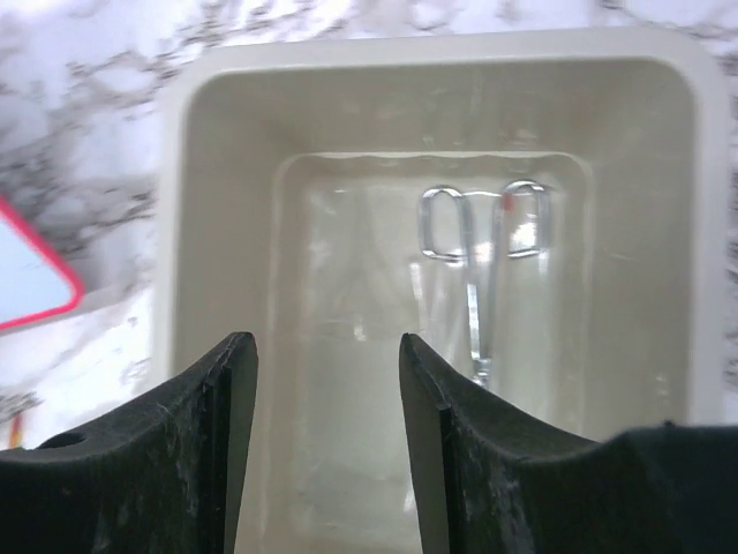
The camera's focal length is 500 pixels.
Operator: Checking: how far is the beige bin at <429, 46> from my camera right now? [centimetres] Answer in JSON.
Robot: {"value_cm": 19.1}
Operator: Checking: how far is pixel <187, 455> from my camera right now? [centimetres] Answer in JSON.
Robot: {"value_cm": 8.3}
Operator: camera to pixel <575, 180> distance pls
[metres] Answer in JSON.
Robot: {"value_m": 0.290}
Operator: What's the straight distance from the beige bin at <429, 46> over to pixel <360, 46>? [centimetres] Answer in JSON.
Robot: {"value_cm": 2.7}
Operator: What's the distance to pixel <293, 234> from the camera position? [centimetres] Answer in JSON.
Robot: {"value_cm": 32.3}
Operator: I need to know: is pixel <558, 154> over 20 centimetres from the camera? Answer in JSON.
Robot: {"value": true}
